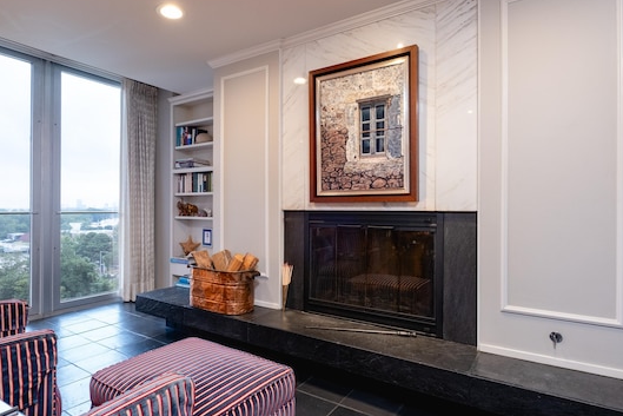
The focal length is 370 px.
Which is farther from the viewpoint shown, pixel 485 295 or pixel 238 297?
pixel 238 297

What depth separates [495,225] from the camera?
2239 mm

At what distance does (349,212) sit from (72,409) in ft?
7.14

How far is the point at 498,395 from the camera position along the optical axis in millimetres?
1854

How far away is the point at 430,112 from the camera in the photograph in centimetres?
248

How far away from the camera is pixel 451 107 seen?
7.88 ft

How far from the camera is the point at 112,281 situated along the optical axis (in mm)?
4415

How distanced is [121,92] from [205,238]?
207 cm

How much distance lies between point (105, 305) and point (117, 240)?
782 millimetres

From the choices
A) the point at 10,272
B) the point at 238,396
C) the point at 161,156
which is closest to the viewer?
the point at 238,396

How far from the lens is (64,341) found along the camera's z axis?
122 inches

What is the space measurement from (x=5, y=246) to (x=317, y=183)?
124 inches

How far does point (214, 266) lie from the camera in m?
3.06

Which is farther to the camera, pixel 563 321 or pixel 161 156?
pixel 161 156

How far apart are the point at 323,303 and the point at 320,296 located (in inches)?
2.3

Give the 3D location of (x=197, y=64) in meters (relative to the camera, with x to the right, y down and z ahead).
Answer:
(-1.14, -1.43, 3.62)

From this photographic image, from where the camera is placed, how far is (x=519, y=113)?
218cm

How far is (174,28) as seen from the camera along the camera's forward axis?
9.52 feet

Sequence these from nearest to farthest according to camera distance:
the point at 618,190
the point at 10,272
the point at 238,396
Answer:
the point at 238,396 → the point at 618,190 → the point at 10,272

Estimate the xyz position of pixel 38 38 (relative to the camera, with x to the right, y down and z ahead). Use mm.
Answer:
(-2295, -1421, 3004)

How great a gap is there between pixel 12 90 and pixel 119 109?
111 cm

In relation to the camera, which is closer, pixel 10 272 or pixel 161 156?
pixel 10 272

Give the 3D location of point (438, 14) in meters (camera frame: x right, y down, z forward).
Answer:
(0.83, -1.27, 2.47)
